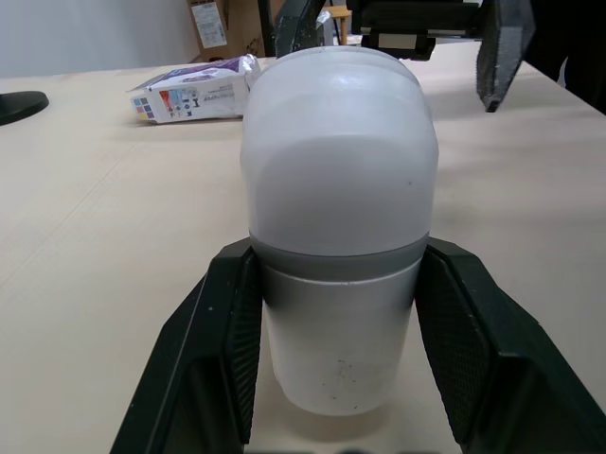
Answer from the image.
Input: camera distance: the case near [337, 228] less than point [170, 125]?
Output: yes
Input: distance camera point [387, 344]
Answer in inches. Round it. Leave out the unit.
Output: 4
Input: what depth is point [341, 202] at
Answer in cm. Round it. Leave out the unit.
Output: 7
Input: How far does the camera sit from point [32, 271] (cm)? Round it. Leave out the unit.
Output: 20
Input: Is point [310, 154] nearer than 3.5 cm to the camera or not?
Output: no
